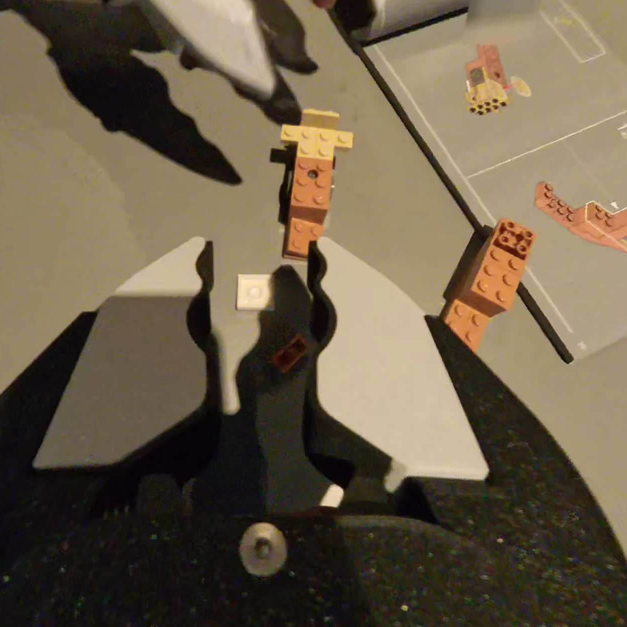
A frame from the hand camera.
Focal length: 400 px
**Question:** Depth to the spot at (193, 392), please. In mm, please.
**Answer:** The spot at (193, 392) lies at roughly 74 millimetres from the camera.

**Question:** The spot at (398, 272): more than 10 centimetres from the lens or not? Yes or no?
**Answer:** Yes.

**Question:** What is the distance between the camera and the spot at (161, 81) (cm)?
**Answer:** In camera coordinates, the spot at (161, 81) has a depth of 19.5 centimetres.

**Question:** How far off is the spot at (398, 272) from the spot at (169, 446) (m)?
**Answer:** The estimated distance from the spot at (398, 272) to the spot at (169, 446) is 0.145 metres.

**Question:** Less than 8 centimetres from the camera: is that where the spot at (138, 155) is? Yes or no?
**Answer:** No.

